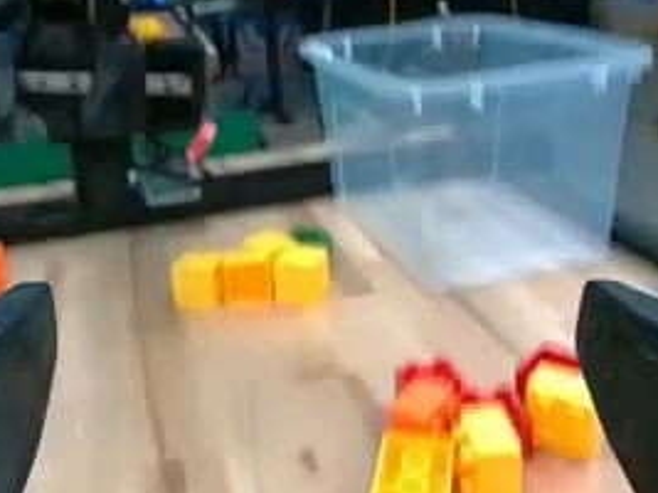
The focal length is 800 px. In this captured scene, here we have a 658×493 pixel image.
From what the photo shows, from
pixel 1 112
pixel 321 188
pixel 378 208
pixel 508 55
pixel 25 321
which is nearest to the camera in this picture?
pixel 25 321

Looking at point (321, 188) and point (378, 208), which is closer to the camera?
point (378, 208)

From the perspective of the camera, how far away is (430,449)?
0.37 metres

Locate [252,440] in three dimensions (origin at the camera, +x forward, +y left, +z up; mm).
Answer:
(412, 40, -97)

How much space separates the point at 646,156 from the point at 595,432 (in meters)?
3.59

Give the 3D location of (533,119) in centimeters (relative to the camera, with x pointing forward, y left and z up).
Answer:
(51.8, -12.9, 8.1)

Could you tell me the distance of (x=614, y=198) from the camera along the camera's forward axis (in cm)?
57.2

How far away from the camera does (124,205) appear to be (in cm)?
69.9

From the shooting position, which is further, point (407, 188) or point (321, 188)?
point (321, 188)

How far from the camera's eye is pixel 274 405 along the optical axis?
439 millimetres

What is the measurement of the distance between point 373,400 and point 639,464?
0.35m

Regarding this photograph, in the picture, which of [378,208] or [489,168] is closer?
[489,168]

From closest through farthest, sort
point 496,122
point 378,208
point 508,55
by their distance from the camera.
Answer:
point 496,122 → point 378,208 → point 508,55

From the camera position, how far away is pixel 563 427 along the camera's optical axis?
38.9 centimetres

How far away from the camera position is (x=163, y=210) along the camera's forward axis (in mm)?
709

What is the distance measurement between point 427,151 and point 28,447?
0.44m

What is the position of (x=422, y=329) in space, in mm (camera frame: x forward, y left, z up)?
(510, -57, -50)

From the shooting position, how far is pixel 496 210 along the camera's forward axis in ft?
1.79

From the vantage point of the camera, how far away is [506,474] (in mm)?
355

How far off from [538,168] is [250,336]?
218mm

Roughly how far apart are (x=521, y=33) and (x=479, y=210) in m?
0.21

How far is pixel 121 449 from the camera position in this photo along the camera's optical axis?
0.40 meters

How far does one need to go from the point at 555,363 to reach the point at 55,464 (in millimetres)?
259
